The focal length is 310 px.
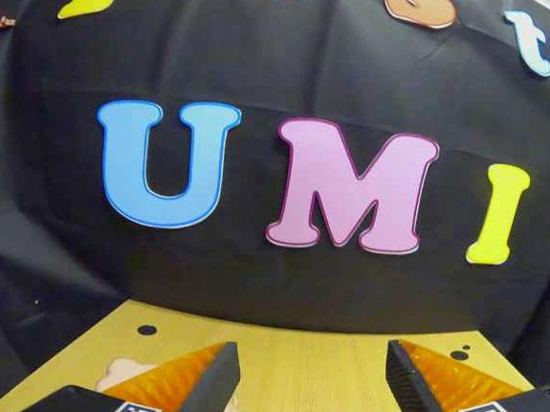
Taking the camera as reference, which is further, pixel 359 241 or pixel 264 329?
pixel 264 329

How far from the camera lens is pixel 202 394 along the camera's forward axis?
0.295 ft

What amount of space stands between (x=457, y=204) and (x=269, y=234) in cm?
44.9

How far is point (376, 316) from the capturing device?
0.736 meters

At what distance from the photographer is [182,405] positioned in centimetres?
8.0

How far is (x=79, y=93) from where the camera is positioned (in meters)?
0.610

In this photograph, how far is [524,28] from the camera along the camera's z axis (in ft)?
1.720

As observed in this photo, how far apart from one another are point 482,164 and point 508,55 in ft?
1.227

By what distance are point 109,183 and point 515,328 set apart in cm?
129.0

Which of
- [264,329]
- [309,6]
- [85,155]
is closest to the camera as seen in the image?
[309,6]

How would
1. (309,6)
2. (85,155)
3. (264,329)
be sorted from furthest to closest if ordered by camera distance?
(264,329) > (85,155) > (309,6)

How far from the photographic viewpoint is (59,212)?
0.712m

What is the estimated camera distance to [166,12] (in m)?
0.560

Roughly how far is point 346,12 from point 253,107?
1.093 feet

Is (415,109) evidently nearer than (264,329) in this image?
Yes

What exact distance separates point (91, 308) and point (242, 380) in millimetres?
575

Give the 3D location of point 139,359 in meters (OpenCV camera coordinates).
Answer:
(-0.338, 0.405, 0.597)

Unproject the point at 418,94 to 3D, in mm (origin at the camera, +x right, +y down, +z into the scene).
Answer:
(309, -286, 593)

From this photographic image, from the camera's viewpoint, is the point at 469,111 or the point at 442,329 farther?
the point at 442,329

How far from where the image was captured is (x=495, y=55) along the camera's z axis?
557 millimetres

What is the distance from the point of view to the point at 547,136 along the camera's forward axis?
586 millimetres

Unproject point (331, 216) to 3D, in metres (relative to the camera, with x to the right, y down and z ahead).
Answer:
(0.120, 0.026, 0.658)

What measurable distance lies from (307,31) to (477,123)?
18.35 inches
